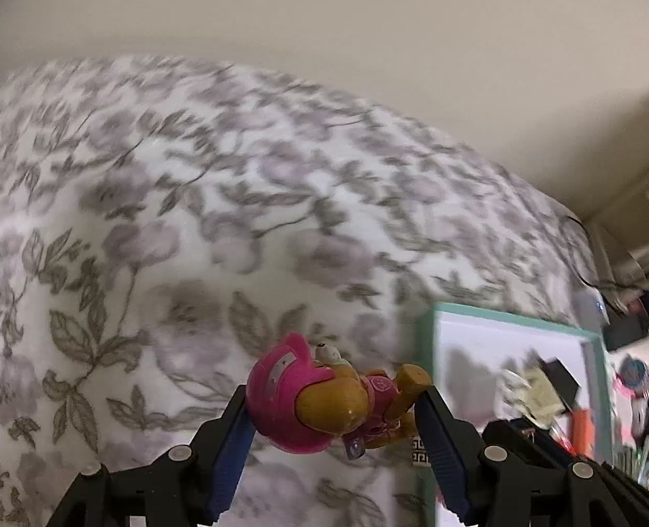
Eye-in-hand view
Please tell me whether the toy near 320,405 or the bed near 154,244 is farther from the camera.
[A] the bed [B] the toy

A

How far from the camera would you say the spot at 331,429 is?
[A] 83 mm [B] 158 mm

A

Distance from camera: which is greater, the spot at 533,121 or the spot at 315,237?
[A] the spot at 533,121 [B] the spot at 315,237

A

